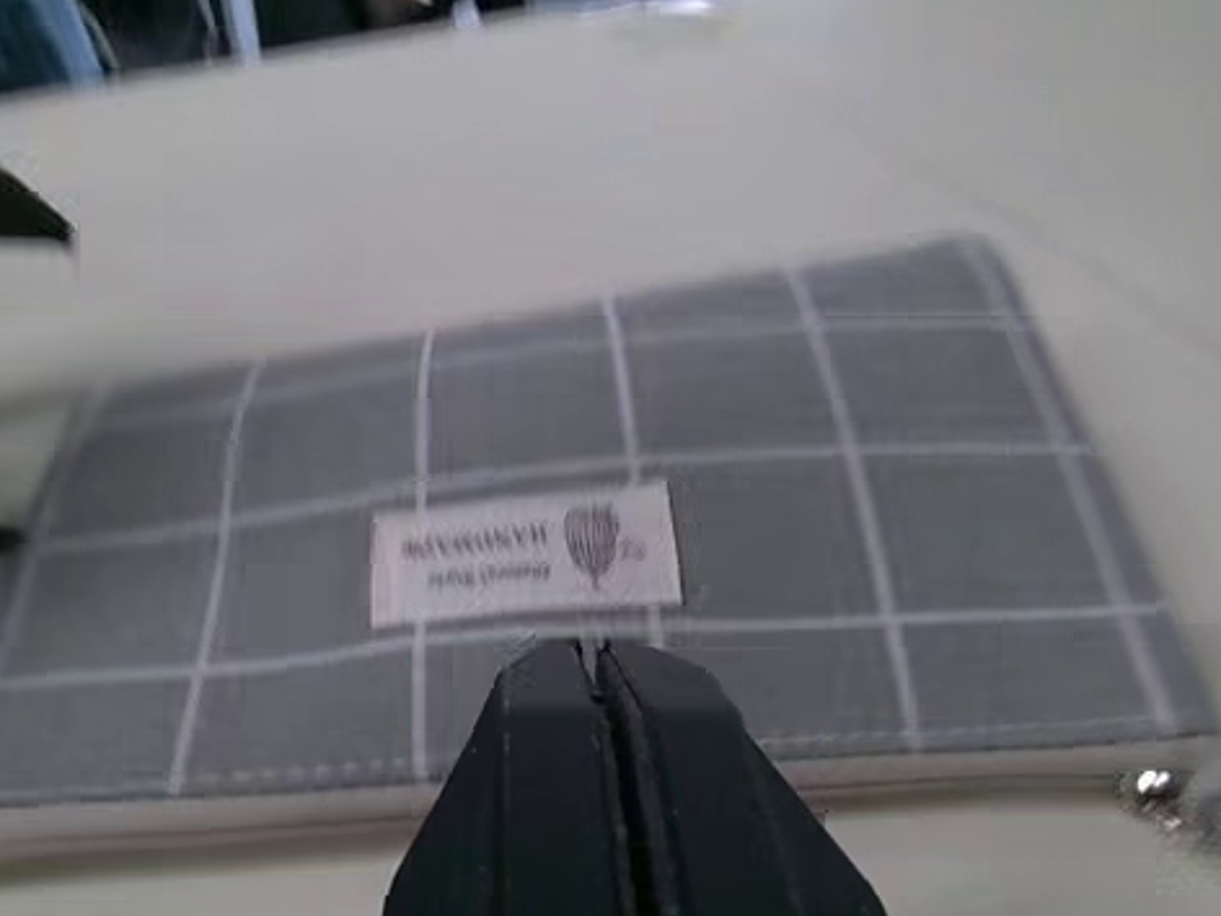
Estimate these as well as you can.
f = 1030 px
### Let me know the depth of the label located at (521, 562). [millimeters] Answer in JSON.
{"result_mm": 182}

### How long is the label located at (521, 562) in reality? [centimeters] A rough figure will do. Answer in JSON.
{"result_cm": 5}

